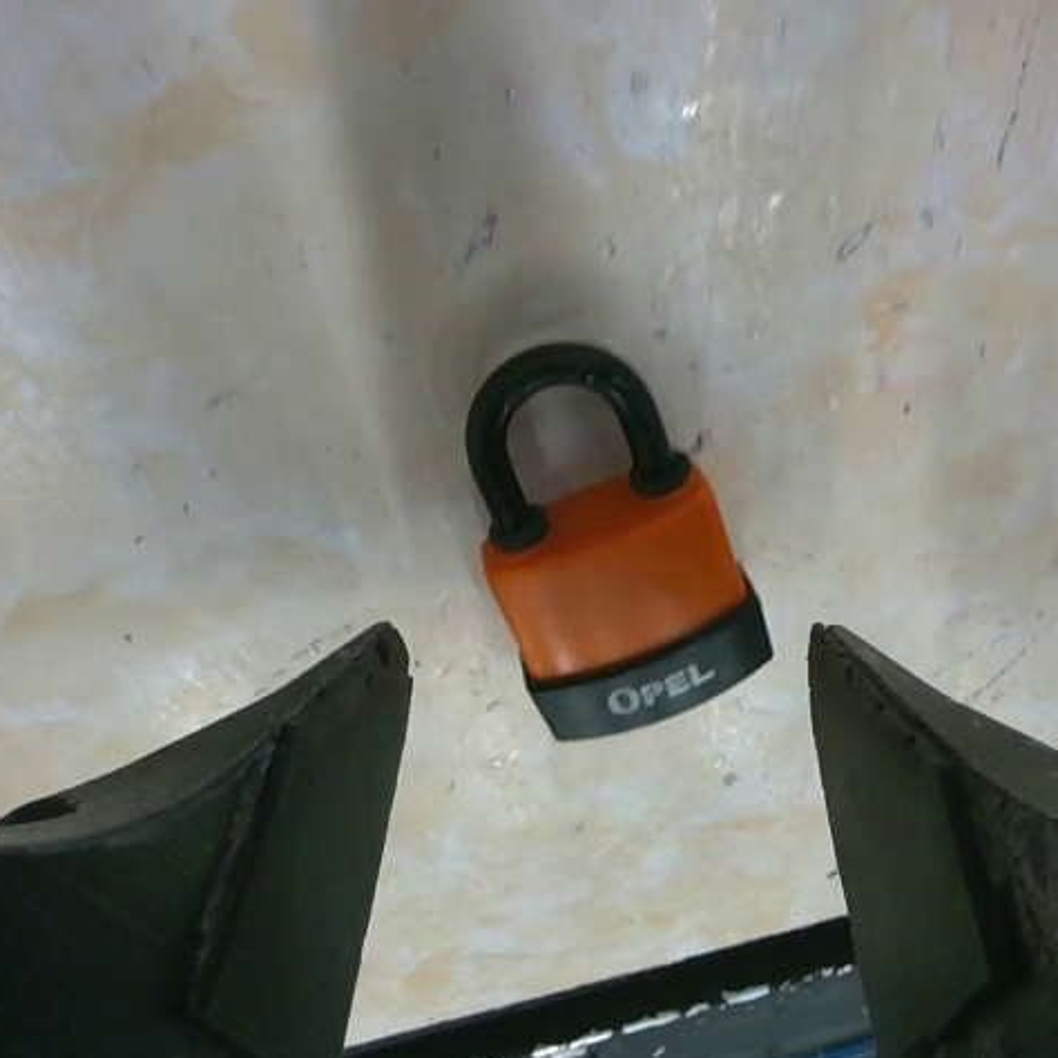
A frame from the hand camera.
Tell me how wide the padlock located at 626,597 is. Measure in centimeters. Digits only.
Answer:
4.0
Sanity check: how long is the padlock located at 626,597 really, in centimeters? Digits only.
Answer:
7.1
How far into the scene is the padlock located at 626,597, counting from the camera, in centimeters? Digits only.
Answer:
15.0
